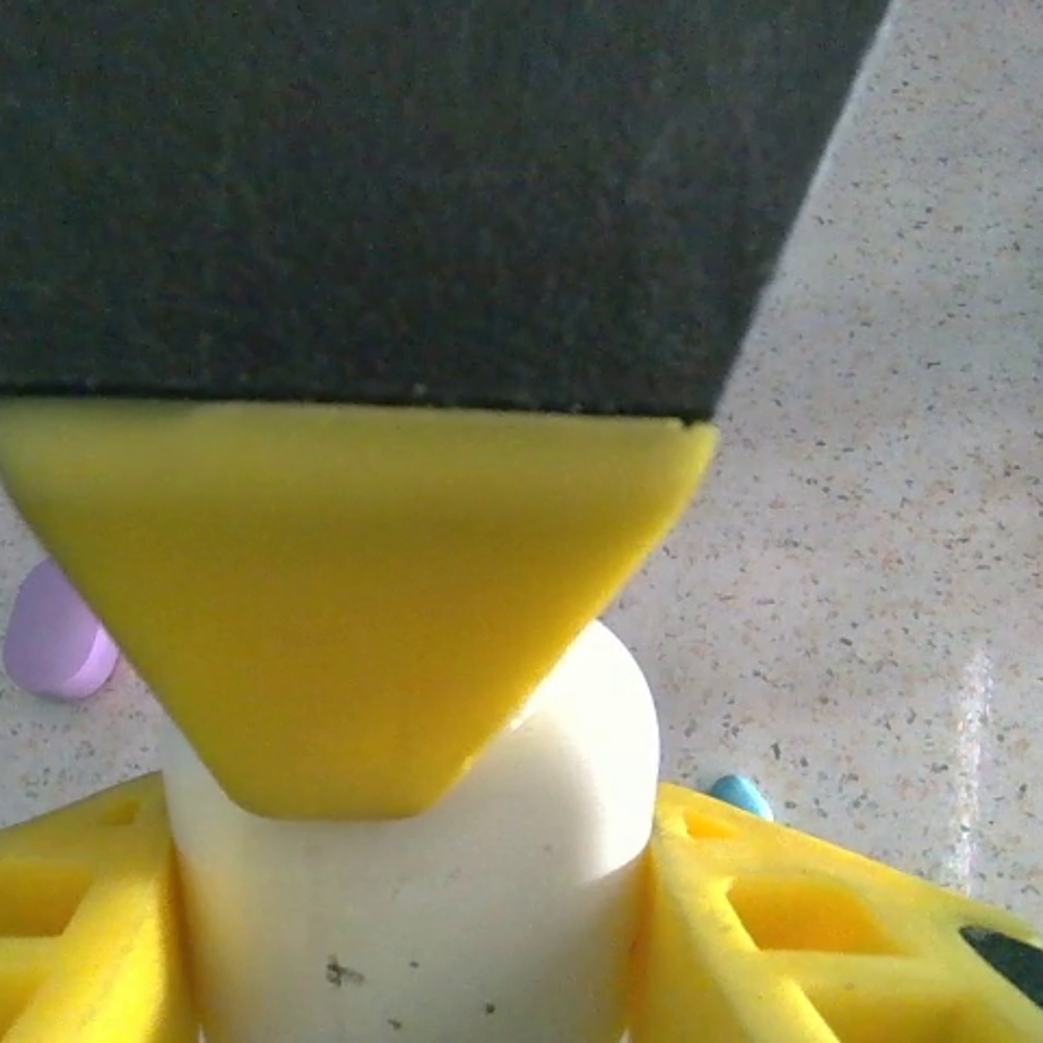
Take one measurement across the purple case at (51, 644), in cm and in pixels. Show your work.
Physical span ≈ 5.0 cm
Endpoints: (15, 597), (89, 694)
Span in the image = √((89 − 15)² + (694 − 597)²) = 122 px
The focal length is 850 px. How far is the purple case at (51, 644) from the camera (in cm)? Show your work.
Depth = focal length × physical span ÷ span in the image = 850 × 5.0 ÷ 122 = 34.8 cm
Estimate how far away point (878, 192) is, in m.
0.384
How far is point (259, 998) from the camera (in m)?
0.070
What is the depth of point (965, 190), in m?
0.377
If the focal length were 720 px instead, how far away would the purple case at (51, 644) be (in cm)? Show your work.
Depth = focal length × physical span ÷ span in the image = 720 × 5.0 ÷ 122 = 29.5 cm
